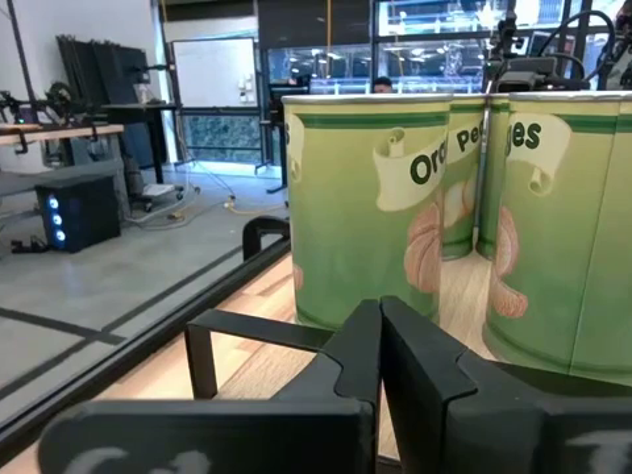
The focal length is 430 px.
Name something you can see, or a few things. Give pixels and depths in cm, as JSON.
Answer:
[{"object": "green can", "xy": [610, 238], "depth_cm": 12.6}]

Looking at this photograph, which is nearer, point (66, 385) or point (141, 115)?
point (66, 385)

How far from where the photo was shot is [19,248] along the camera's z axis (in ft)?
10.328

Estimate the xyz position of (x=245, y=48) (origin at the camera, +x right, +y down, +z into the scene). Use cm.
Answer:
(-82.3, -223.0, 508.5)

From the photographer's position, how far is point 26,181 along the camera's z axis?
307.2 cm

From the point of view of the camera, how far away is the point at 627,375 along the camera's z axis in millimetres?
140

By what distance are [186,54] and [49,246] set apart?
3.170m

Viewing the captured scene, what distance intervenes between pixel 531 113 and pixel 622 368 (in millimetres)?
92

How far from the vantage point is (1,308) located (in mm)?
2351

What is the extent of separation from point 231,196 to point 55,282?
218.6cm

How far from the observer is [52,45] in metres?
4.023

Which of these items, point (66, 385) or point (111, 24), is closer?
point (66, 385)

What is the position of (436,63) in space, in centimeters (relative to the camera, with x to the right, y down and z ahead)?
(131.5, -188.3, 457.8)

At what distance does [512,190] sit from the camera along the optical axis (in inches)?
5.78

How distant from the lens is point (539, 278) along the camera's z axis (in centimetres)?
14.1

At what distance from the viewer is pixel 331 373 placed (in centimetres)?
6.6

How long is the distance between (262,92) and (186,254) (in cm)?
273.8
